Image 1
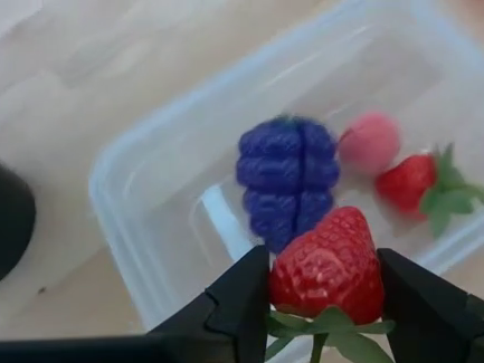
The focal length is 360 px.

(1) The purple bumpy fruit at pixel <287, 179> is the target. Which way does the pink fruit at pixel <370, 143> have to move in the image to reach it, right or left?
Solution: Left.
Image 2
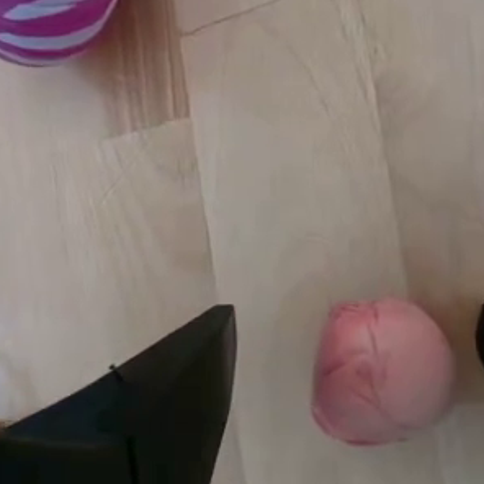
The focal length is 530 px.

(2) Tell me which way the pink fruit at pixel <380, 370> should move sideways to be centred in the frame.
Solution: Left.
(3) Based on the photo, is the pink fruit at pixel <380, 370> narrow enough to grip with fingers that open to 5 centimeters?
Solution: Yes.
